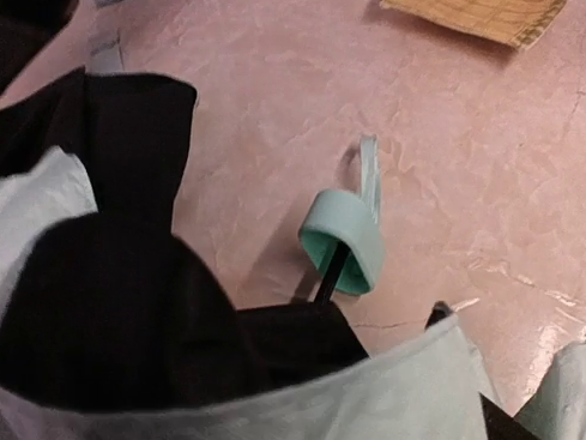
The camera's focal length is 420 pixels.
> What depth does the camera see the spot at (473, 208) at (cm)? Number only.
22.8
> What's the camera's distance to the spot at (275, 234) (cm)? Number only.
23.0
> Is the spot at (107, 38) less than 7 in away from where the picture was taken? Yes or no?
no
